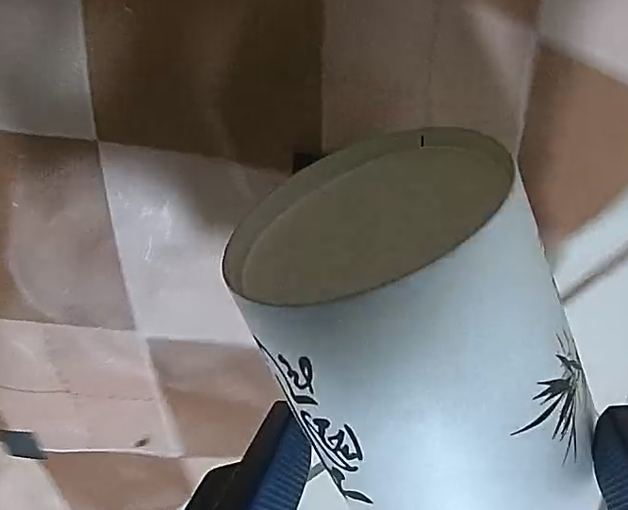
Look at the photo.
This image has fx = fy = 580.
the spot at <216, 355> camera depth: 14.5 centimetres
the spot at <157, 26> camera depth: 10.7 centimetres
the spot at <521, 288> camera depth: 8.1 centimetres
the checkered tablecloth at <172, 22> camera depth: 10.7 centimetres
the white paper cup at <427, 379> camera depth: 8.0 centimetres
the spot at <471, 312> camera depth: 7.8 centimetres
